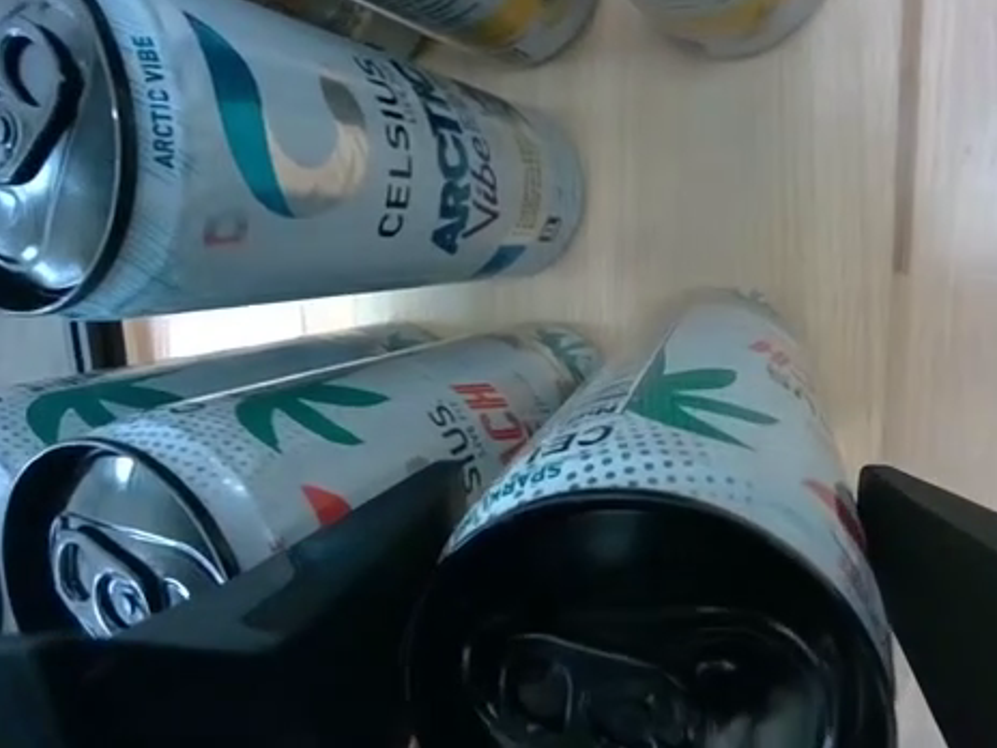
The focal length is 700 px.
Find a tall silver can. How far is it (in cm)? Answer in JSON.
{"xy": [170, 497], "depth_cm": 10.1}
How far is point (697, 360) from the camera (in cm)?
12.4
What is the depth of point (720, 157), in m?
0.214
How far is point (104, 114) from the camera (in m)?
0.093
